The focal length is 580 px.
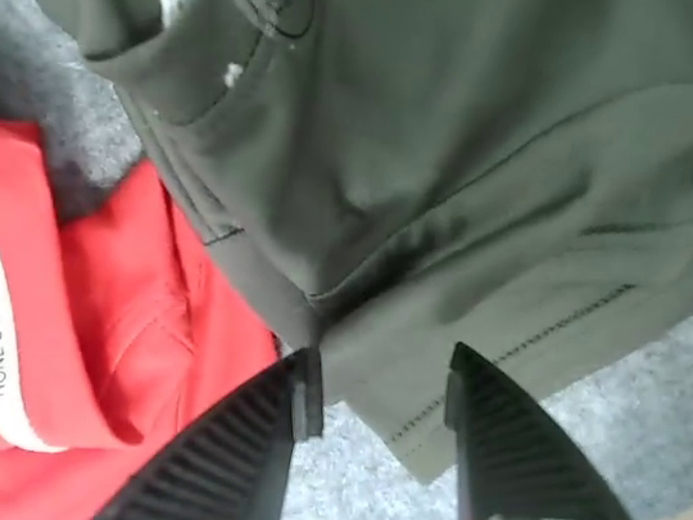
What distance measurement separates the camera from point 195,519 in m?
0.08

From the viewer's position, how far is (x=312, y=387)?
0.12 meters

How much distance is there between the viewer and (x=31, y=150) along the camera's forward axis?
131mm

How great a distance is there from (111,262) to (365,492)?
10.4cm

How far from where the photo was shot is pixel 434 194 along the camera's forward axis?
151 millimetres

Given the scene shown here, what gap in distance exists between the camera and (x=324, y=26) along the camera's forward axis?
0.13m

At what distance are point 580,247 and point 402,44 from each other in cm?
7.2

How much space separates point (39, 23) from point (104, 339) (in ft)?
0.24

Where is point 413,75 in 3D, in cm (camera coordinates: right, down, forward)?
(1.6, -4.5, 14.1)

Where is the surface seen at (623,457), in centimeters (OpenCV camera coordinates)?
(9.4, 6.7, 19.8)

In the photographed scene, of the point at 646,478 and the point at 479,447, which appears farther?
the point at 646,478

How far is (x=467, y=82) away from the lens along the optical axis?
143mm

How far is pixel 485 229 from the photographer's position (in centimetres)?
15.5

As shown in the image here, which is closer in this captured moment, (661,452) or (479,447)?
(479,447)

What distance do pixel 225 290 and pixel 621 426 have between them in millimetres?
138

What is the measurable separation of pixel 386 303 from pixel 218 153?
57 millimetres

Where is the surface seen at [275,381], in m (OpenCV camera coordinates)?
(-0.014, 0.024, 0.117)

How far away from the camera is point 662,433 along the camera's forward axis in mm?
195

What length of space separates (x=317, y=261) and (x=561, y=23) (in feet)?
0.27

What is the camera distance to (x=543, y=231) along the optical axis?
0.15 metres

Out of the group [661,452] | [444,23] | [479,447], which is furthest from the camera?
[661,452]

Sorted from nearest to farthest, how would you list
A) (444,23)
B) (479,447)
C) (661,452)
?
(479,447), (444,23), (661,452)
